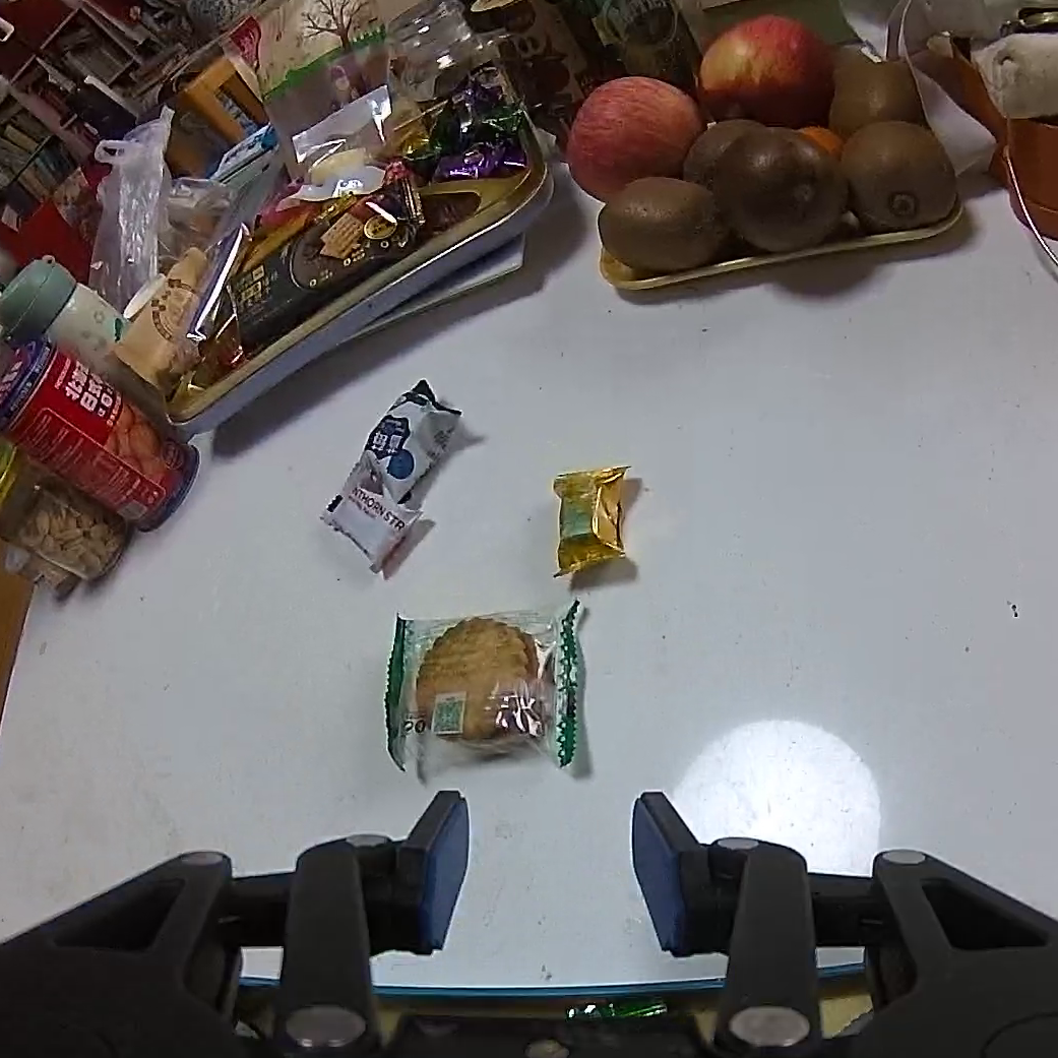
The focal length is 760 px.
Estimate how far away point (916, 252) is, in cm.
29.5
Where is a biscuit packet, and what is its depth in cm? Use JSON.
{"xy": [494, 684], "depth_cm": 27.8}
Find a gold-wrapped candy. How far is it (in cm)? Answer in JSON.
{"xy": [590, 496], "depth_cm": 29.8}
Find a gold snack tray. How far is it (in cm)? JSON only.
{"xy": [613, 271], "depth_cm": 36.1}
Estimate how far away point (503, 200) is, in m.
0.368
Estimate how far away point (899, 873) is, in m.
0.083
